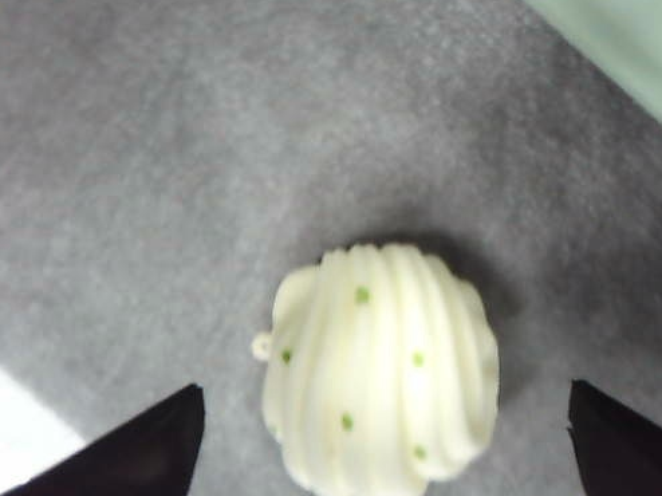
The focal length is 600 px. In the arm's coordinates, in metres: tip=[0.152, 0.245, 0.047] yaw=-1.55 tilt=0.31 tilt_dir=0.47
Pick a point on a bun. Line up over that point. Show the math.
Bun: pixel (383, 388)
Where the gripper would land: (390, 403)
Error right in the picture ≈ -0.002 m
Error up in the picture ≈ 0.004 m
Picture right, in the arm's axes = (cos(yaw), sin(yaw)) = (cos(-1.55), sin(-1.55)) = (0.021, -1.000)
Picture up, in the arm's axes = (-sin(yaw), cos(yaw)) = (1.000, 0.021)
Move = error right · picture right + error up · picture up = -0.002 · (0.021, -1.000) + 0.004 · (1.000, 0.021) = (0.004, 0.002) m
New position = tip + move = (0.152, 0.245) + (0.004, 0.002) = (0.156, 0.247) m
Length of the move = √(0.004² + 0.002²) = 0.004 m
Lined up already (within 0.02 m)? 0.004 < 0.02, so yes
